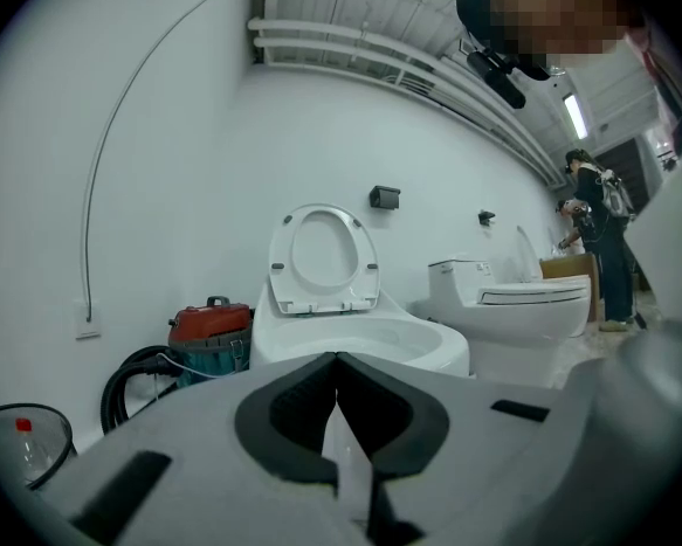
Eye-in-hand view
Tell me how far into the scene the white toilet located at <362, 338> sits, measured from the camera.
0.497 m.
Tell me how far into the scene the red vacuum cleaner located at <211, 323> sits, measured from the camera.
0.455 m.
Tell me how far into the scene the spot at <205, 268> sits, measured from the camera.
0.769 m.
Tell me how far into the scene the spot at <360, 119> sits, measured from the camera.
1.125 m.
Tell me how far into the scene the spot at <191, 357> sits, measured from the camera.
0.394 m.
Tell me how far into the scene the spot at <466, 233> sits, measured from the camera.
1.291 m.
Find the depth of the spot at <241, 319>.
0.546 m.
